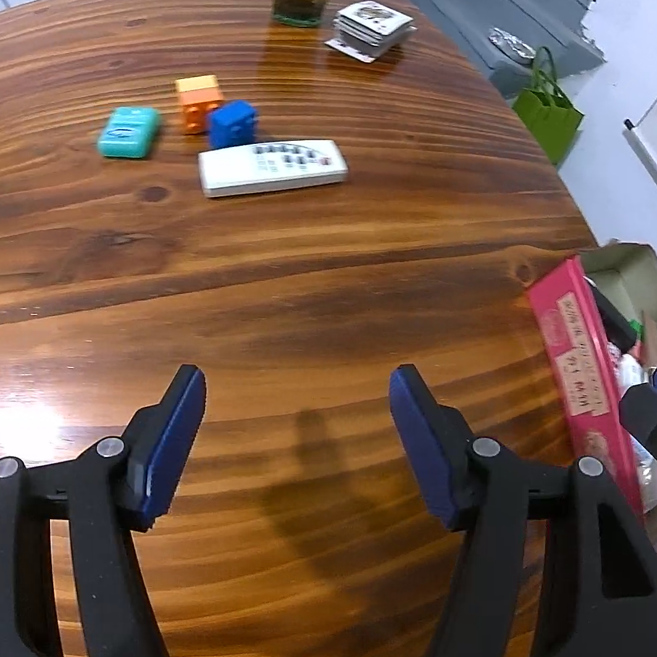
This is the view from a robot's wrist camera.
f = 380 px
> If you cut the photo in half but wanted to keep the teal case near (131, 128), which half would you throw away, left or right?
right
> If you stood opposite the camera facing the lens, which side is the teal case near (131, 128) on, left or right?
right
